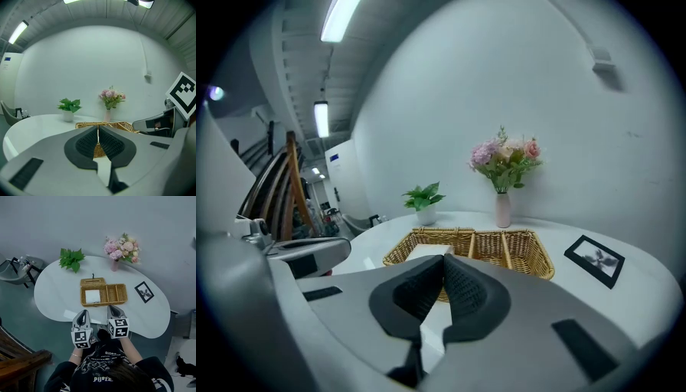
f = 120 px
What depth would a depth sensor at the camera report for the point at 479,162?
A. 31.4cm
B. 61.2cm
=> A.
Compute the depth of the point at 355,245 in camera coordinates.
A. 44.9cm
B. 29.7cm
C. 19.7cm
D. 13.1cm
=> A.
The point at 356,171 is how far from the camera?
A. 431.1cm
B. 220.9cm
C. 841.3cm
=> B.
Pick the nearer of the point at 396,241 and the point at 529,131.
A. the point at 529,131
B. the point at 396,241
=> A.
